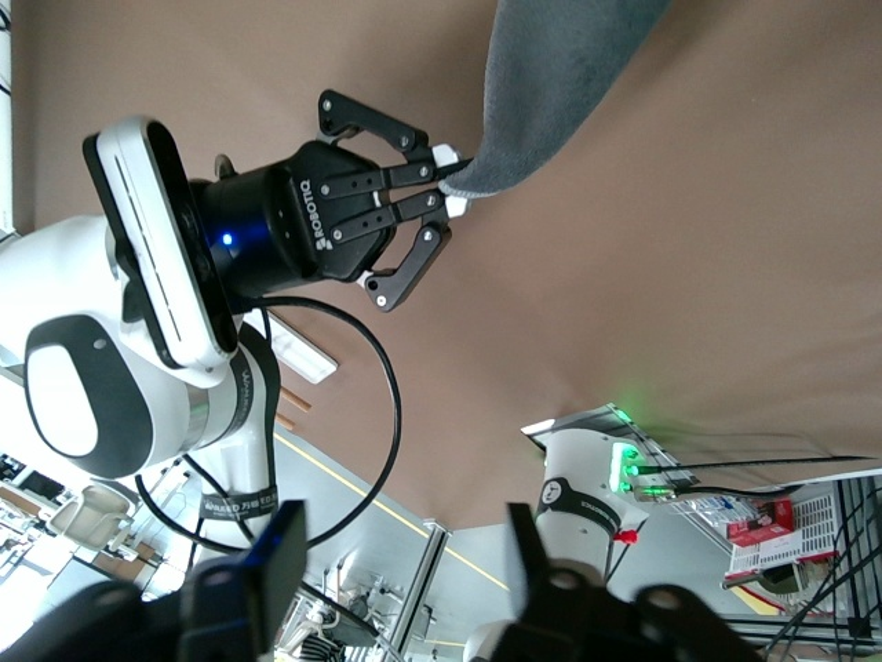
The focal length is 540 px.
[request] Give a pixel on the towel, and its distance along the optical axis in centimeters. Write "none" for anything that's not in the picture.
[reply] [551, 82], 31.3 cm
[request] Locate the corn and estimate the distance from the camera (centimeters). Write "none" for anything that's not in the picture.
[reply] none
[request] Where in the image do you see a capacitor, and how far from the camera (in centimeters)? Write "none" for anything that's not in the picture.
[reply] none
